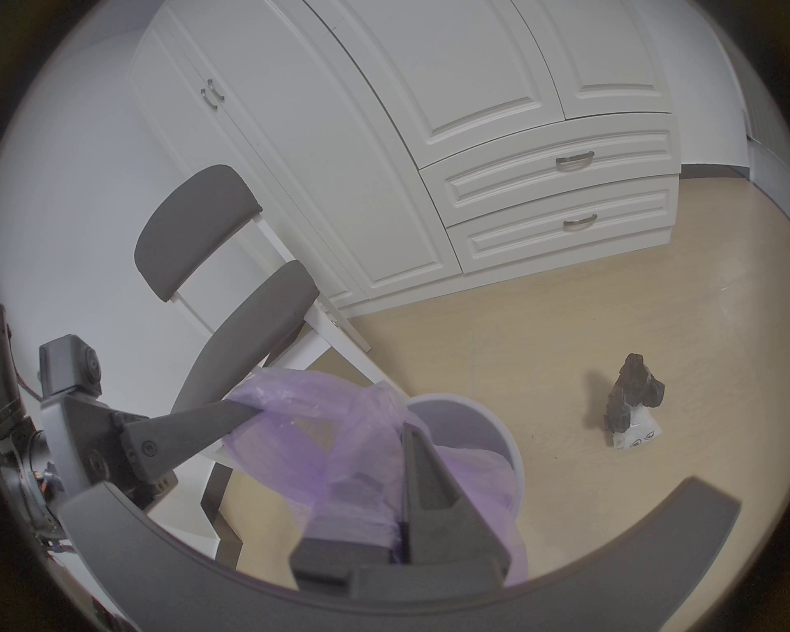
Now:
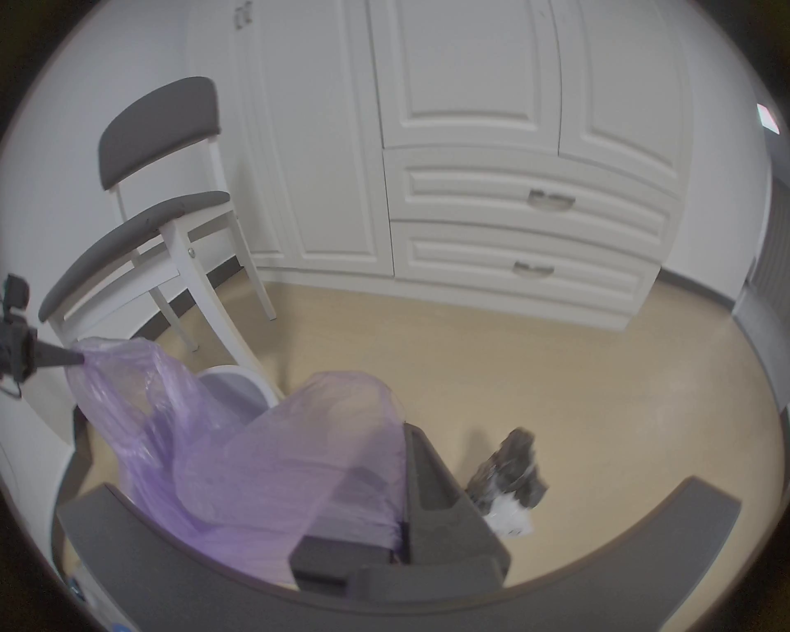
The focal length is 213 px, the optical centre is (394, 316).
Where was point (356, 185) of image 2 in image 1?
[405, 209]
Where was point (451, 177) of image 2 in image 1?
[487, 172]
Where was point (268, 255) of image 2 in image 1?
[337, 297]
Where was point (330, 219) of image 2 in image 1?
[389, 246]
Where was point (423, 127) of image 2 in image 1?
[447, 139]
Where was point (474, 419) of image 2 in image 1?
[585, 366]
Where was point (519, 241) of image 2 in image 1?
[561, 204]
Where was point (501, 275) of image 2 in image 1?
[555, 237]
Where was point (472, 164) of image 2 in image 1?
[500, 155]
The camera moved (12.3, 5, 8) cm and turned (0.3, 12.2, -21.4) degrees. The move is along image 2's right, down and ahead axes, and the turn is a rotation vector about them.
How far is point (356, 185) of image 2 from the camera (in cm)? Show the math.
In image 1: (405, 209)
Lens distortion: too large to triangulate
Depth ~ 51.4 cm
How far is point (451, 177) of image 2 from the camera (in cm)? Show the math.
In image 1: (487, 172)
Lens distortion: too large to triangulate
Depth ~ 43.1 cm
